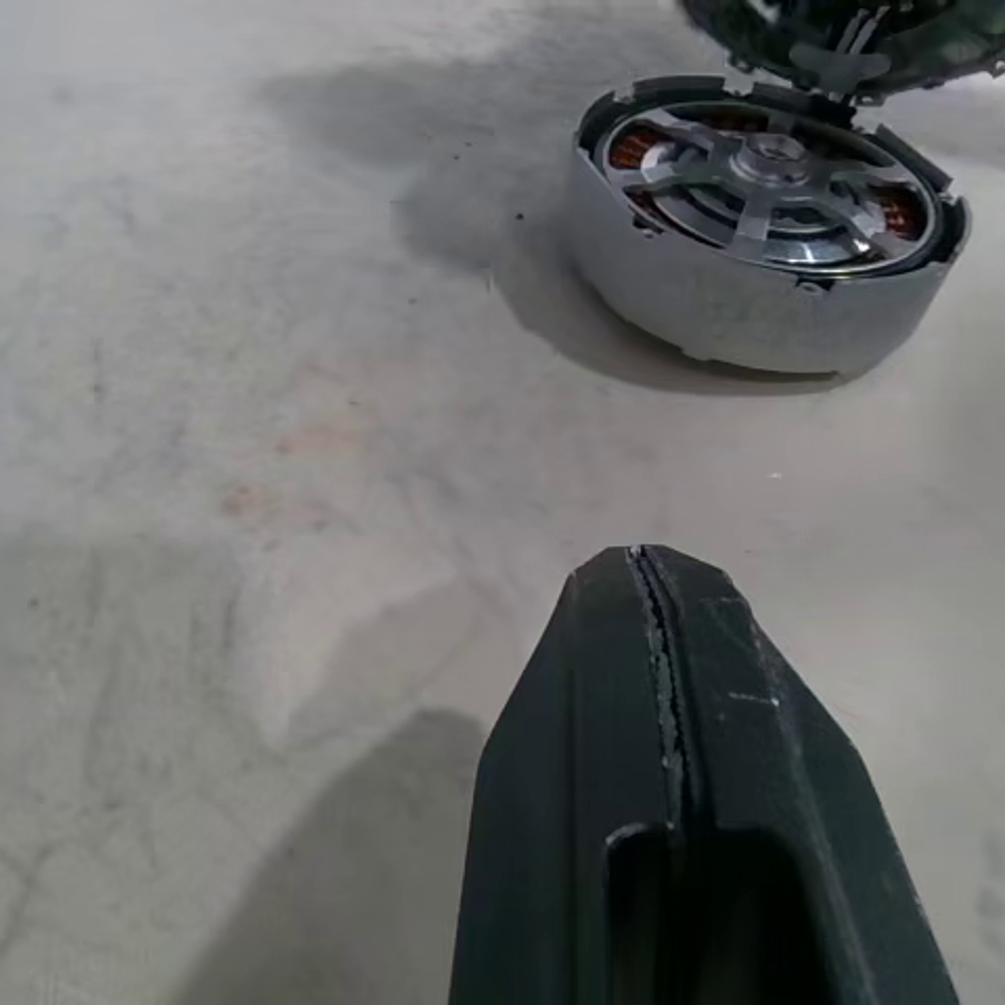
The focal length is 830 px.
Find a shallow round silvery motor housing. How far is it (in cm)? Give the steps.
Position in the image: (758, 231)
Endpoints: (567, 191), (951, 261)
Size in the image = √((951 - 567)² + (261 - 191)²) = 390 px
Physical size ≈ 7.3 cm
Depth = focal length × physical size / size in the image = 830 × 7.3 / 390 = 15.5 cm
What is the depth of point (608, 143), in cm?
16.1
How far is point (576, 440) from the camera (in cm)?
14.2
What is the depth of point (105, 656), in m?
0.105
